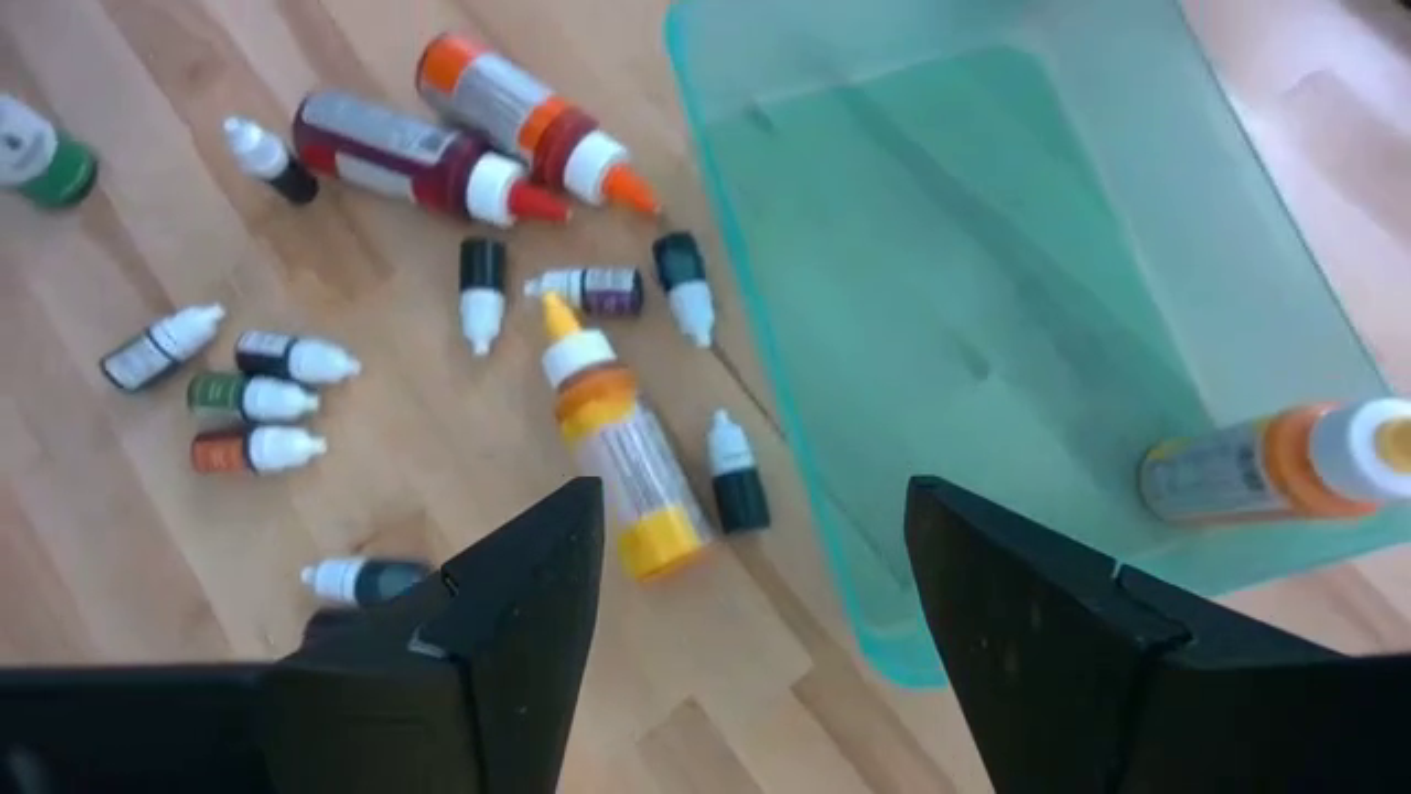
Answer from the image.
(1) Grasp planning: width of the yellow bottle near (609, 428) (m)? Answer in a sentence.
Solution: The breadth of the yellow bottle near (609, 428) is about 0.03 m.
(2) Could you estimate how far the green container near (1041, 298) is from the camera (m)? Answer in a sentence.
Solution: The z-distance from the camera to the green container near (1041, 298) is 0.30 m.
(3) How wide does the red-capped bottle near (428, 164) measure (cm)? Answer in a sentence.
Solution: The breadth of the red-capped bottle near (428, 164) is about 3 cm.
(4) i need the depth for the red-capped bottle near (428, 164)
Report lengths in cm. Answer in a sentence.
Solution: The depth of the red-capped bottle near (428, 164) is 29 cm.
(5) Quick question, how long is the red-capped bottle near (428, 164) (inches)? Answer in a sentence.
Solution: The span of the red-capped bottle near (428, 164) along its longest direction is 5 in.
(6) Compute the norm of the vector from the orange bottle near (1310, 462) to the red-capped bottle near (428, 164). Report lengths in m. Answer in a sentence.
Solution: From the orange bottle near (1310, 462) to the red-capped bottle near (428, 164) it is 0.32 m.
